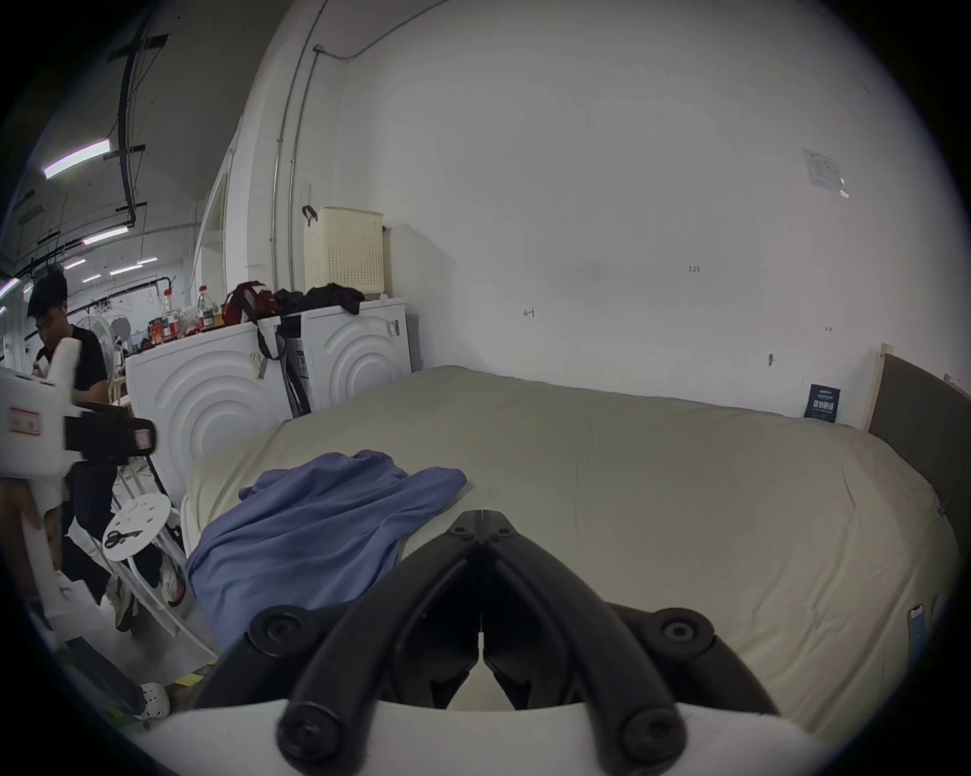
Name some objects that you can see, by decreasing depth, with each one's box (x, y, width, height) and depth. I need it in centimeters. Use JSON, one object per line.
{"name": "beige plastic basket", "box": [304, 207, 80, 87], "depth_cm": 115.8}
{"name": "white washing machine", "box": [281, 298, 130, 114], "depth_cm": 103.1}
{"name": "black cloth", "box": [274, 283, 91, 33], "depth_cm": 101.8}
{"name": "dark red bag", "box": [223, 281, 55, 44], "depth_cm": 70.3}
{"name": "blue cloth", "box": [187, 451, 279, 195], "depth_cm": 36.1}

